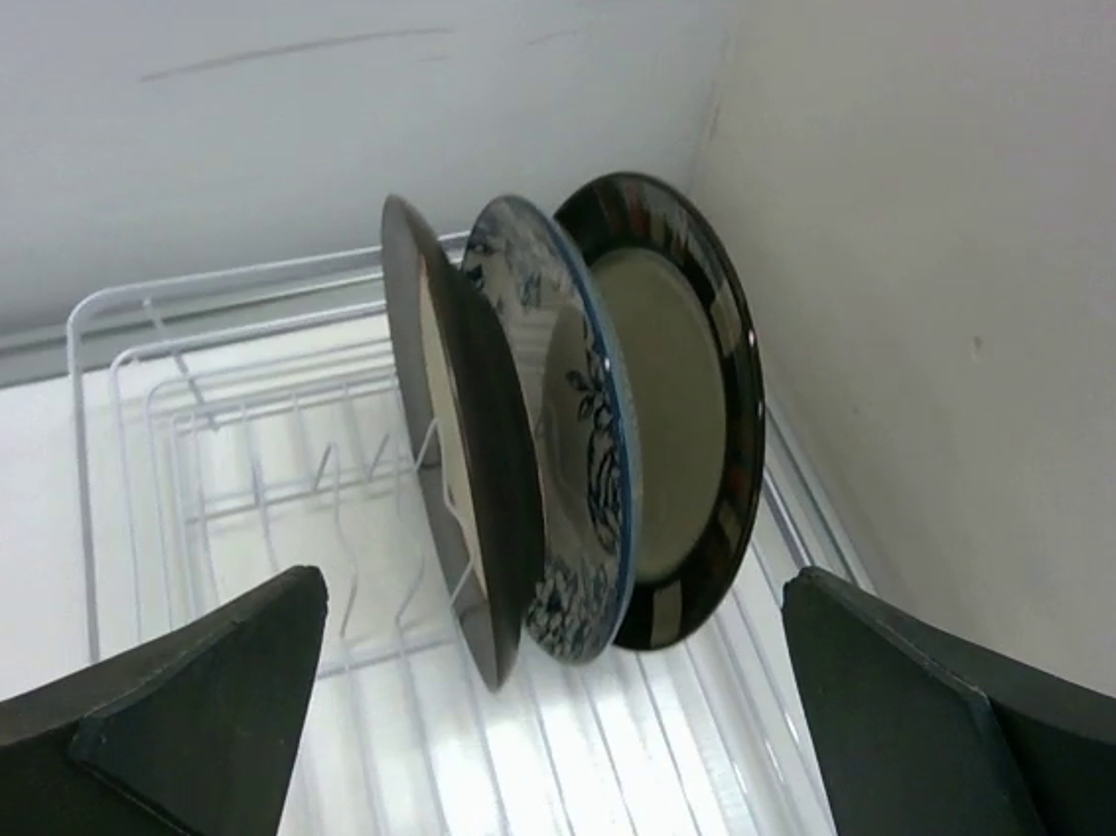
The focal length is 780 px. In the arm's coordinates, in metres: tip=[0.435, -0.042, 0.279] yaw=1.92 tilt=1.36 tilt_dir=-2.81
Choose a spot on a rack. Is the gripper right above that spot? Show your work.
Rack: pixel (217, 442)
Going straight down, the gripper lands at: (518, 781)
Offset right in the image ≈ -0.189 m
Offset up in the image ≈ 0.195 m
Image right, in the arm's axes = (cos(yaw), sin(yaw)) = (cos(1.92), sin(1.92)) = (-0.342, 0.940)
Image up, in the arm's axes = (-sin(yaw), cos(yaw)) = (-0.940, -0.342)
Move = offset right × image right + offset up × image up = -0.189 × (-0.342, 0.940) + 0.195 × (-0.940, -0.342) = (-0.119, -0.244) m
Target = tip + move = (0.435, -0.042) + (-0.119, -0.244) = (0.316, -0.286) m
Distance to move = √((-0.119)² + (-0.244)²) = 0.271 m
Lined up (within 0.02 m)? 0.271 ≥ 0.02, so no
